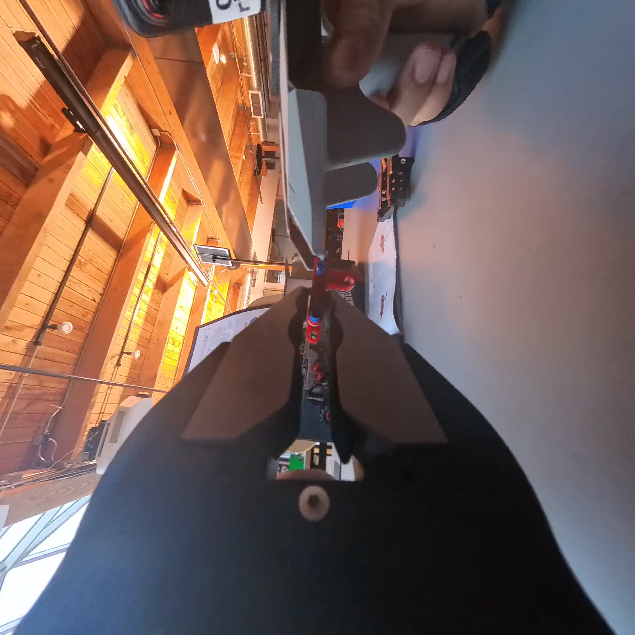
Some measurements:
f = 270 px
Input: Estimate how far from the lens the point at (610, 156) is.
Output: Approximately 8.8 centimeters.
Input: Estimate how far from the lens the point at (513, 621) is.
Output: Approximately 3.8 centimeters.
Input: Estimate how far from the lens the point at (222, 143) is.
Output: Approximately 423.7 centimeters.
Input: Estimate how far from the lens the point at (417, 137) is.
Output: Approximately 27.2 centimeters.
Input: Estimate how far from the lens the point at (546, 451) is.
Output: Approximately 10.1 centimeters.
Input: Estimate how far from the lens the point at (62, 1) is.
Output: Approximately 258.0 centimeters.
Input: What distance is the point at (424, 406) from the camera at?
Output: Approximately 7.3 centimeters.
Input: Give the 3D distance separating the point at (546, 451) and the point at (424, 406).
Output: Approximately 7.0 centimeters.
